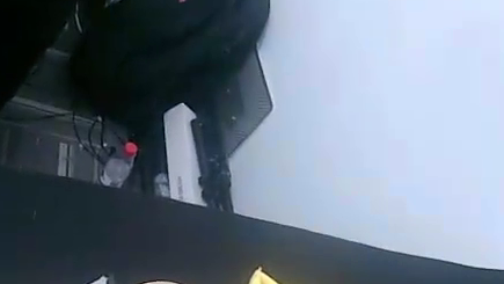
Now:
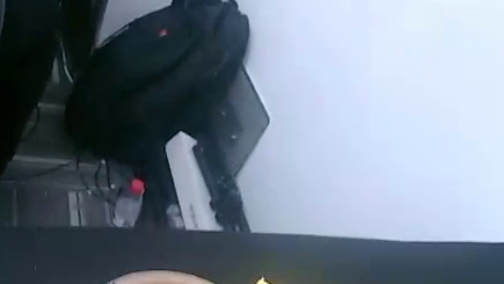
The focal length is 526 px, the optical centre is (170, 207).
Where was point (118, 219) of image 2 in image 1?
[106, 178]
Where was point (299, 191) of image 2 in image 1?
[288, 183]
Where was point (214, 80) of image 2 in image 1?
[225, 57]
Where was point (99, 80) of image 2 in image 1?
[109, 35]
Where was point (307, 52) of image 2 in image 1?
[323, 47]
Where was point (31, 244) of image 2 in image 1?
[30, 190]
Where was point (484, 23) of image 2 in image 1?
[502, 52]
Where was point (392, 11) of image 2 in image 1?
[414, 21]
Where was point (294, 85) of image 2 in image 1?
[304, 77]
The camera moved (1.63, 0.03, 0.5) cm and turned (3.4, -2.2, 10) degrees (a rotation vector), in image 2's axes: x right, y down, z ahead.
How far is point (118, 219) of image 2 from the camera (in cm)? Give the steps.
Same point in image 1: (106, 178)
Lens distortion: small
With the camera's turn undone = (106, 178) rotated by (-3.4, 2.2, -10) degrees = (125, 219)
Disparity in x = 125 − 118 = 7 px, too small to triangulate
Estimated depth ≈ 128.8 cm
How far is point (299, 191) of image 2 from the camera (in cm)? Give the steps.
Same point in image 1: (288, 183)
Lens distortion: small
With the camera's turn undone = (288, 183) rotated by (-3.4, 2.2, -10) degrees = (306, 192)
Disparity in x = 306 − 299 = 7 px, too small to triangulate
Estimated depth ≈ 105.4 cm
